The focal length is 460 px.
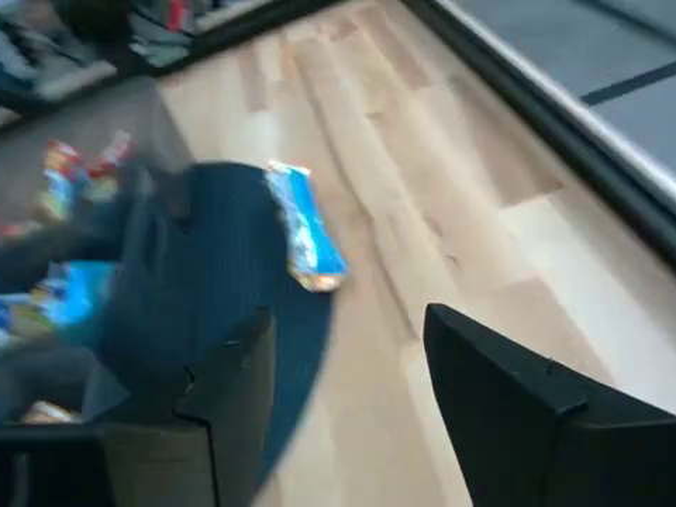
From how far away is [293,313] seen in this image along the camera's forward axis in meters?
0.282

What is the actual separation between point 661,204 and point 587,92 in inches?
66.54

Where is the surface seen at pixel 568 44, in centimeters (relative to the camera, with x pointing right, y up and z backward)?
(94.5, 86.1, -191.6)

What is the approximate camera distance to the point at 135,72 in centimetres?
62.3

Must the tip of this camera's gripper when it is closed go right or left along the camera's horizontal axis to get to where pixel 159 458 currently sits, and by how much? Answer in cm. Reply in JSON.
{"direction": "left", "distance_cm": 2.2}

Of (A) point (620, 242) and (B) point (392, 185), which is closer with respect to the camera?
(A) point (620, 242)

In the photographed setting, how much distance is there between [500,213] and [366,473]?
173 millimetres

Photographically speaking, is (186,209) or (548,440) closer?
(548,440)

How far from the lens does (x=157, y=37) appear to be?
626 millimetres

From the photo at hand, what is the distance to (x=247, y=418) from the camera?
76mm

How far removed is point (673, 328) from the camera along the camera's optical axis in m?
0.215

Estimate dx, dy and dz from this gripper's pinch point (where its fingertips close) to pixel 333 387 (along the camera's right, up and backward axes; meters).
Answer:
(-0.008, -0.054, -0.136)

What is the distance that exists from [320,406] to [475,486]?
0.164 m

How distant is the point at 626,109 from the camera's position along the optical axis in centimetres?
155.4

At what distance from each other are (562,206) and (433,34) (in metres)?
0.278

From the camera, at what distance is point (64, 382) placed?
0.214 meters

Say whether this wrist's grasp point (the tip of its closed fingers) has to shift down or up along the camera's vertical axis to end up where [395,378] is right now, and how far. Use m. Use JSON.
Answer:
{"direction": "down", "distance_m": 0.046}

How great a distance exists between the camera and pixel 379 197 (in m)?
0.335

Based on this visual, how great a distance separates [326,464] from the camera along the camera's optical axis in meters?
0.220

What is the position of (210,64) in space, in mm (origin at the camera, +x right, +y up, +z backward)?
(-173, 257, -612)

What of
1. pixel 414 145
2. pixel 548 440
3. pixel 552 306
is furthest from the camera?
pixel 414 145

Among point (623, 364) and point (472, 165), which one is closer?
point (623, 364)

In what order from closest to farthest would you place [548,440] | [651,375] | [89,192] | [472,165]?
[548,440]
[651,375]
[472,165]
[89,192]

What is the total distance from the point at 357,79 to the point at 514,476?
44.0 centimetres

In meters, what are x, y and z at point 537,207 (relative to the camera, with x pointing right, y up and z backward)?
(0.121, 0.028, -0.286)

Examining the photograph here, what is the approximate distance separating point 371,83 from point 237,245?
219 mm

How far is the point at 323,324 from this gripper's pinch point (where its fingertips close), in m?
0.163
